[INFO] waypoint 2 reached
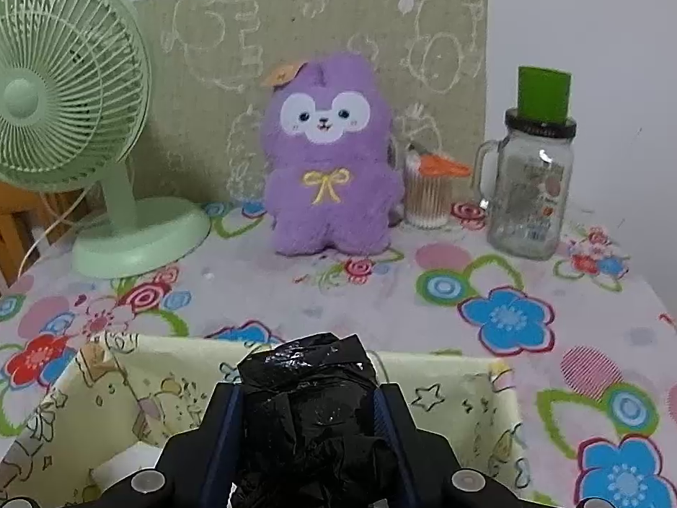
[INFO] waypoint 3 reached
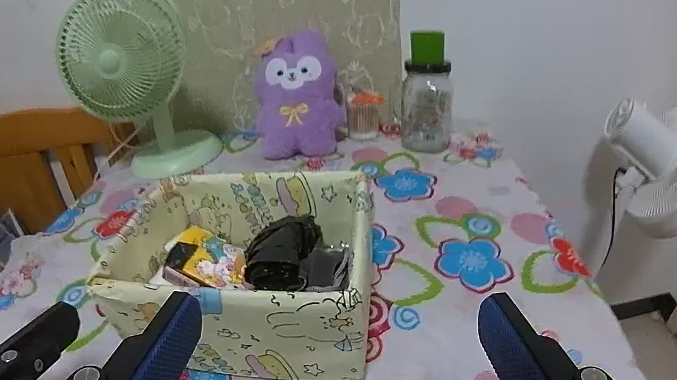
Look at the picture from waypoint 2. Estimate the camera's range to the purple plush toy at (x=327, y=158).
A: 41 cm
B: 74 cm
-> A
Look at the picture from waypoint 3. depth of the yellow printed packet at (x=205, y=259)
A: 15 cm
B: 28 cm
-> B
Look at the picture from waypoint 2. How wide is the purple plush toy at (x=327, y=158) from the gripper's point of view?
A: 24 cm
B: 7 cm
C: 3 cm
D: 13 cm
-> D
